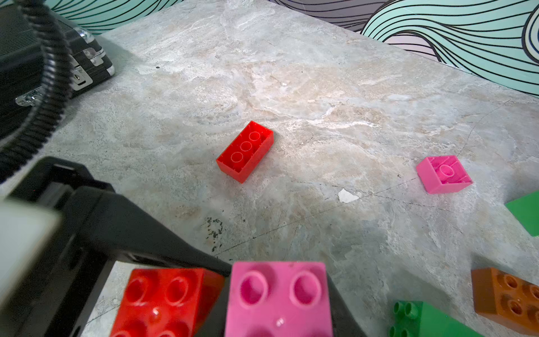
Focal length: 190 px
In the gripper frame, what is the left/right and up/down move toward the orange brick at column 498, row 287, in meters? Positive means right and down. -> (0.17, 0.05)
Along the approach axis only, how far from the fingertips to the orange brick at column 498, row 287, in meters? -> 0.03
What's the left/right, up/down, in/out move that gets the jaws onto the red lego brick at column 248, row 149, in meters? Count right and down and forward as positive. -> (-0.03, -0.01, 0.13)
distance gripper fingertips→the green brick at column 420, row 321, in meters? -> 0.11
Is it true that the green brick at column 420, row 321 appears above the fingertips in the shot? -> no
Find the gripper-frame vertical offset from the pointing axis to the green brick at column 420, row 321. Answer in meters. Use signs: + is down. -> 0.05
